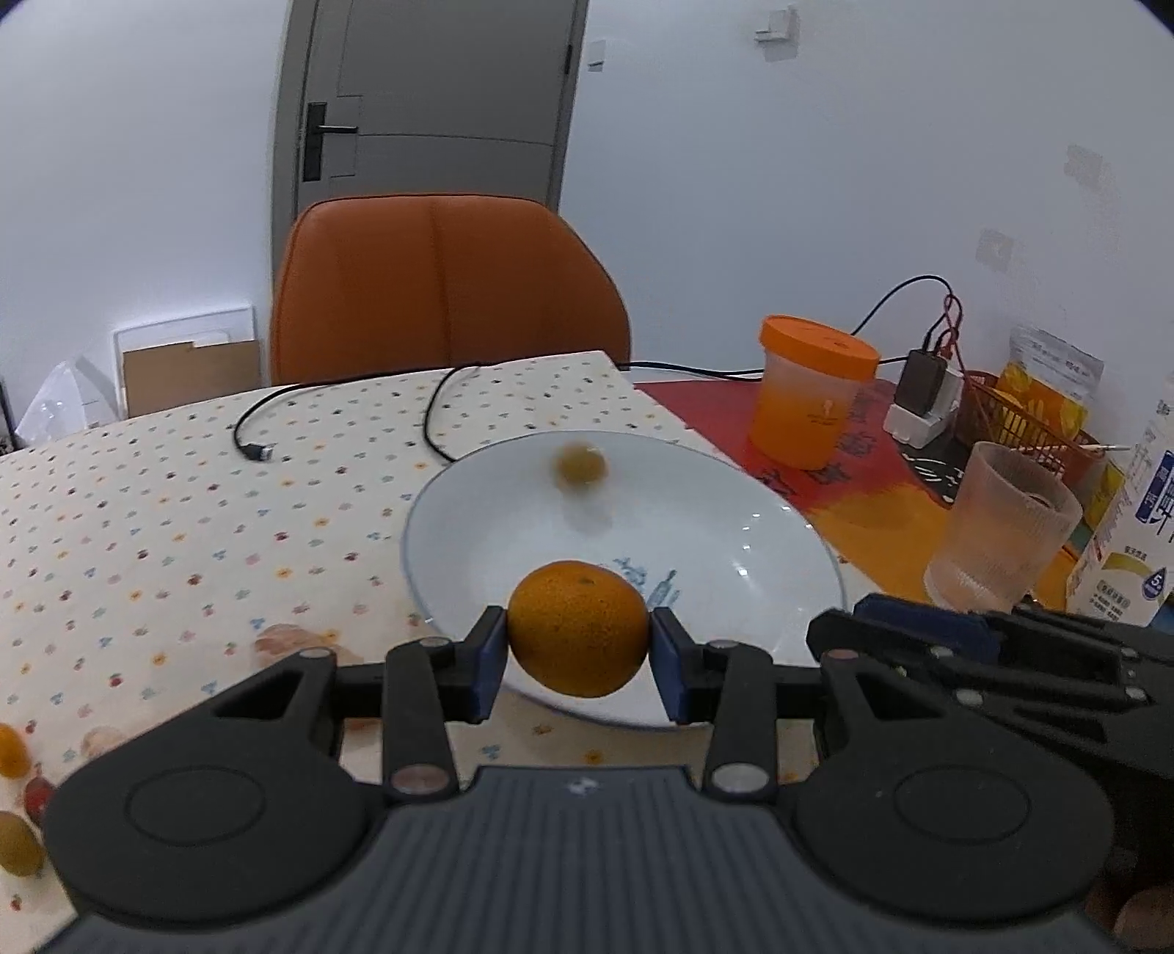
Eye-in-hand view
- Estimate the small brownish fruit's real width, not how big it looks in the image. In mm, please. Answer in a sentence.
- The width across the small brownish fruit works out to 31 mm.
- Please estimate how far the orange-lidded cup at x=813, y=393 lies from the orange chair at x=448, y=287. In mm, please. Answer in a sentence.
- In the real scene, the orange-lidded cup and the orange chair are separated by 456 mm, point to point.
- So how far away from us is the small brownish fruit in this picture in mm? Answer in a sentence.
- The small brownish fruit appears at a camera distance of 314 mm.
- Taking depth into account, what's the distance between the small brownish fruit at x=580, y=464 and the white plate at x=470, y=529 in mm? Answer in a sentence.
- Taking depth into account, the small brownish fruit and the white plate are 81 mm apart.
